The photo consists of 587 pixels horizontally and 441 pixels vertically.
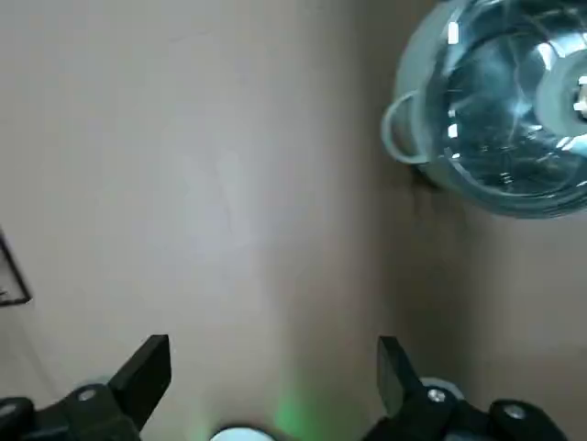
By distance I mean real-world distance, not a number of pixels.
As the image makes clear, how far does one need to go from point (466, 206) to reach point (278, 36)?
34.2 centimetres

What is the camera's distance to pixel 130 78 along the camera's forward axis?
47.0 centimetres

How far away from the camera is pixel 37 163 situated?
0.515 m

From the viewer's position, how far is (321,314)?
57.4 cm

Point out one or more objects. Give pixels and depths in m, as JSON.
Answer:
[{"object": "pot", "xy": [496, 110], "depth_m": 0.353}]

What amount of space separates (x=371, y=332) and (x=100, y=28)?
582 millimetres

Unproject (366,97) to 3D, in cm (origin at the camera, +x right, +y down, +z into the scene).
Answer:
(9.3, -16.6, 46.3)

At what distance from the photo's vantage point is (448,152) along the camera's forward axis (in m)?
0.356

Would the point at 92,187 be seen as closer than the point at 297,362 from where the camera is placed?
Yes

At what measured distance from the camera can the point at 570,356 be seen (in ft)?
1.887

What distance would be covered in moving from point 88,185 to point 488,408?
75.4cm

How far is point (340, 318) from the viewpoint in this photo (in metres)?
0.574

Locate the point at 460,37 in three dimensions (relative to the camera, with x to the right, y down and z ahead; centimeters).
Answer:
(15.2, -17.2, 32.2)

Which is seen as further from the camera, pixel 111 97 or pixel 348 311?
pixel 348 311

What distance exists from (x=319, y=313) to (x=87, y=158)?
419 mm

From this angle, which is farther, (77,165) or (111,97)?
(77,165)

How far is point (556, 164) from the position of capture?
0.359m

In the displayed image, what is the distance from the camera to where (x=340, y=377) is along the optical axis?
613 millimetres
